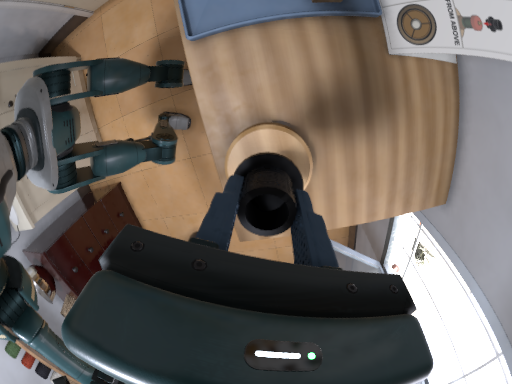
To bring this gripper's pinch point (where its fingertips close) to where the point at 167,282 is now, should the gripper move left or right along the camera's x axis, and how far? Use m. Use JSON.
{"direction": "left", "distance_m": 0.032}

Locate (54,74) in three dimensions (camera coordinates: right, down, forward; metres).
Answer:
(-0.489, -0.285, 0.273)

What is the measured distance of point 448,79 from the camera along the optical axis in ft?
0.819

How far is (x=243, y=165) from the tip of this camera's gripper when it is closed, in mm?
27

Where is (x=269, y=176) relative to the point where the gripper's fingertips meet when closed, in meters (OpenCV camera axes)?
(0.001, -0.012, -0.019)

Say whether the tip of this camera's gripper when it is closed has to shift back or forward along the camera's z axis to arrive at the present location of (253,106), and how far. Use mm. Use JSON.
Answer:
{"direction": "forward", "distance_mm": 174}

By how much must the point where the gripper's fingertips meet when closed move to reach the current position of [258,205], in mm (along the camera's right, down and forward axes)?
(-6, 8, 3)

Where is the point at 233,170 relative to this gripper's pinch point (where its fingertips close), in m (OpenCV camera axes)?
(-0.046, -0.038, 0.194)

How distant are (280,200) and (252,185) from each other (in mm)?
34

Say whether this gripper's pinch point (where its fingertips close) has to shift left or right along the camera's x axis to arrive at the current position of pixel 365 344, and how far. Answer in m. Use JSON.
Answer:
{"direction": "right", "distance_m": 0.022}

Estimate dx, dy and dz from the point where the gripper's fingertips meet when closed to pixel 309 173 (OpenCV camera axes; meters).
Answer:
(0.082, -0.033, 0.188)

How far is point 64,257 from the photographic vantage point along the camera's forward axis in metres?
0.739

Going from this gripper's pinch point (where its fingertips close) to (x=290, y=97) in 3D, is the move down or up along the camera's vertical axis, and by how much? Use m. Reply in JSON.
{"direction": "up", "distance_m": 0.157}

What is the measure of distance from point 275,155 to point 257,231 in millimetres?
55

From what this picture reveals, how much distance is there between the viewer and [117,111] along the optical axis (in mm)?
1091

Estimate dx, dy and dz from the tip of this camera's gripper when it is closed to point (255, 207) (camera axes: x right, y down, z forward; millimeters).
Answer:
(-9, 10, 3)

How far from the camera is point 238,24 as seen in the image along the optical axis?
9.64 inches

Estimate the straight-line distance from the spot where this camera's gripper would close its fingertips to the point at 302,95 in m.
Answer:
0.236

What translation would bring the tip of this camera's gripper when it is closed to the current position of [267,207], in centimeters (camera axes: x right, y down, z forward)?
(0.0, 1.0, 0.4)

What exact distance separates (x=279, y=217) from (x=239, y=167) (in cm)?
4.7
